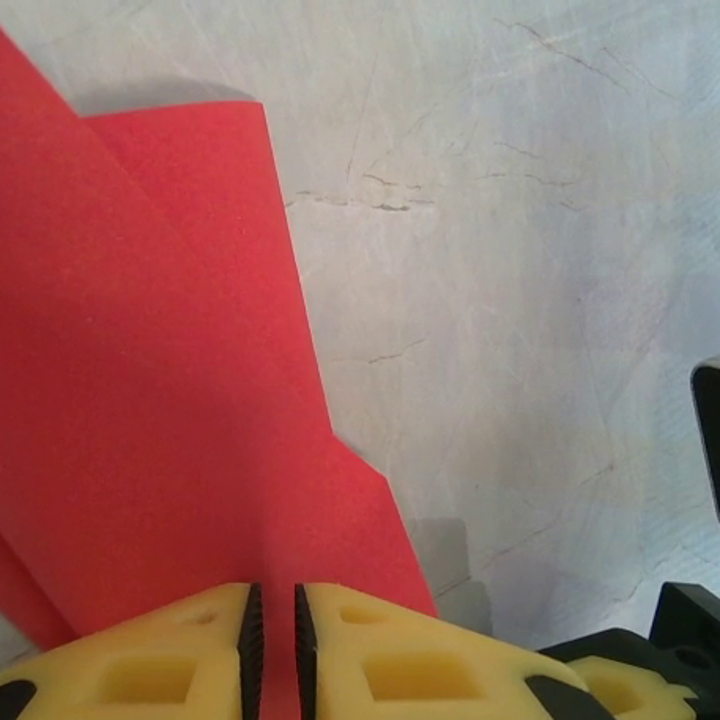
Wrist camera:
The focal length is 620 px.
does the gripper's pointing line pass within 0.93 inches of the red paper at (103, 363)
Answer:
no
